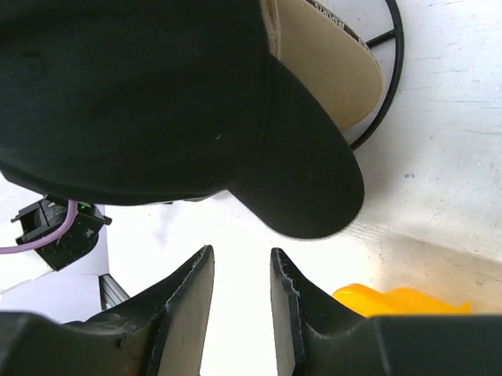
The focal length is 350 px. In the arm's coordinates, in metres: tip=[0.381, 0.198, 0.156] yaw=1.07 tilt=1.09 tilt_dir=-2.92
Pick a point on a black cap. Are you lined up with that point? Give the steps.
Black cap: pixel (149, 97)
Where the gripper would land if it went straight down: (406, 222)
Offset right in the picture ~ -0.016 m
Offset up in the picture ~ 0.064 m
Picture right, in the arm's axes = (cos(yaw), sin(yaw)) = (cos(1.07), sin(1.07)) = (0.480, 0.877)
Picture up, in the arm's axes = (-sin(yaw), cos(yaw)) = (-0.877, 0.480)
Move = offset right * picture right + offset up * picture up = -0.016 * (0.480, 0.877) + 0.064 * (-0.877, 0.480) = (-0.064, 0.017) m
New position = tip + move = (0.381, 0.198) + (-0.064, 0.017) = (0.317, 0.215) m
Distance to move = sqrt((-0.064)**2 + 0.017**2) = 0.066 m
Lined up (within 0.02 m)? 0.066 >= 0.02, so no
